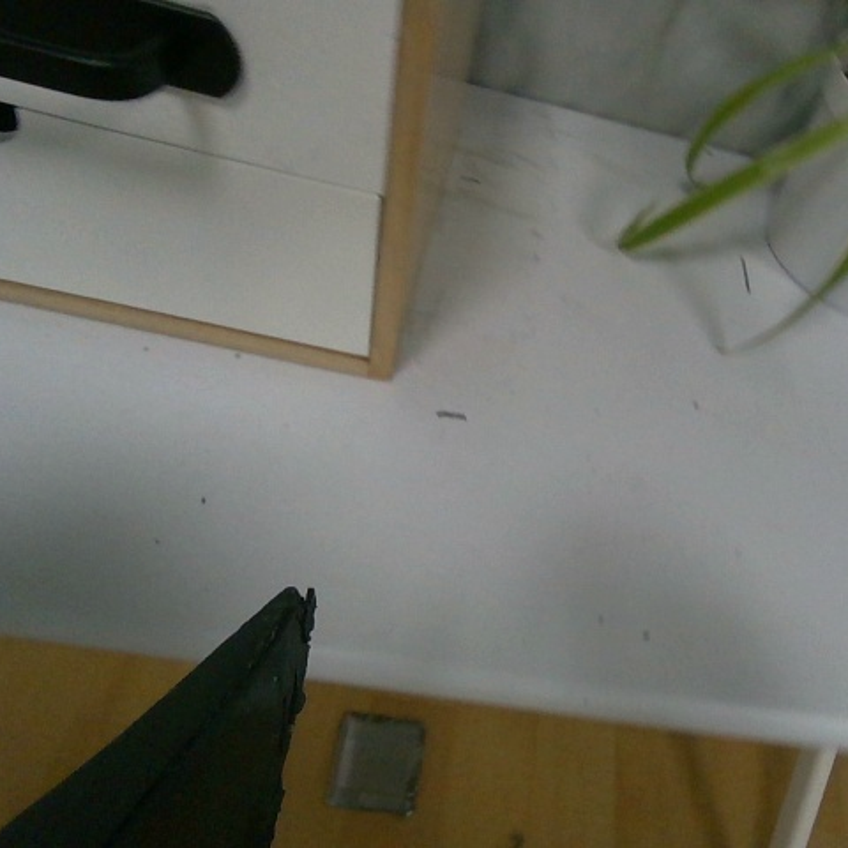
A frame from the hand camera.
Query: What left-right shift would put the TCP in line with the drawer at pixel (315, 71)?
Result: Estimate: 7.6 cm to the left.
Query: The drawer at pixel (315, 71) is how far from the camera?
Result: About 24.3 cm.
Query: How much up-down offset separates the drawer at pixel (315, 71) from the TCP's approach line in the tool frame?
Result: Around 5.7 cm up, I think.
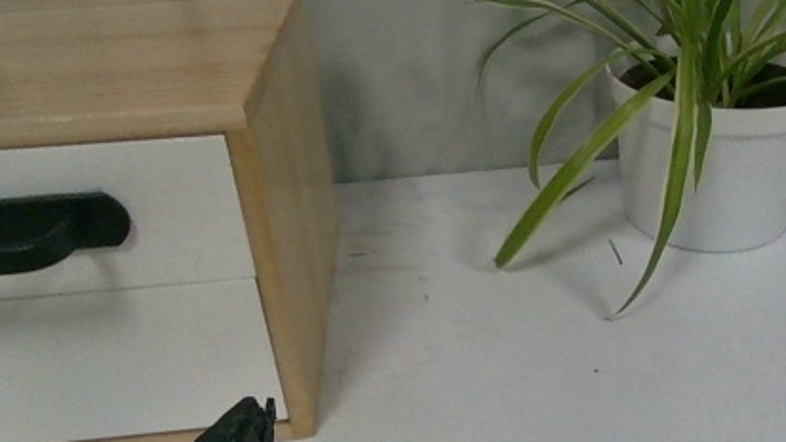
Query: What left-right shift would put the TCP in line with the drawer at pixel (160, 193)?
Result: Estimate: 15.9 cm to the left.
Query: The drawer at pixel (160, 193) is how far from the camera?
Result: About 35.3 cm.
